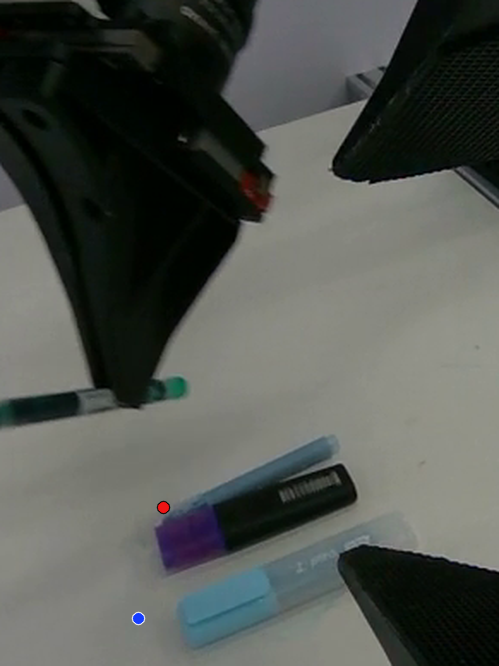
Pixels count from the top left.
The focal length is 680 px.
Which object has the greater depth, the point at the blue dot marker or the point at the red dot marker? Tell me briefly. My answer is the point at the red dot marker.
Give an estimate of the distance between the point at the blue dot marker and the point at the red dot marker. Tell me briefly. That's roughly 6.6cm.
